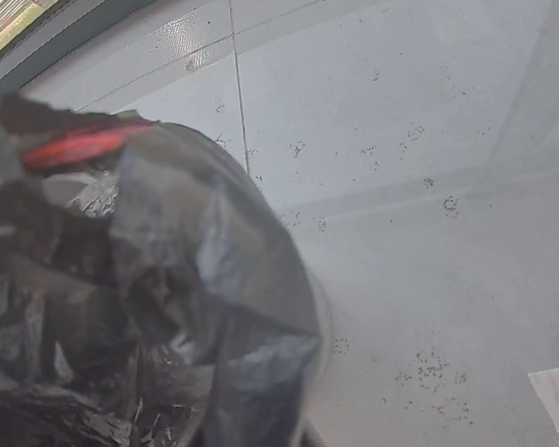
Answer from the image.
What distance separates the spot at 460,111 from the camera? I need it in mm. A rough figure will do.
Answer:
326 mm
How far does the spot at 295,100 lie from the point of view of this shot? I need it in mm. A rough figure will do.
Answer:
395 mm
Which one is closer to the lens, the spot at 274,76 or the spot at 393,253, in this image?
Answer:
the spot at 393,253
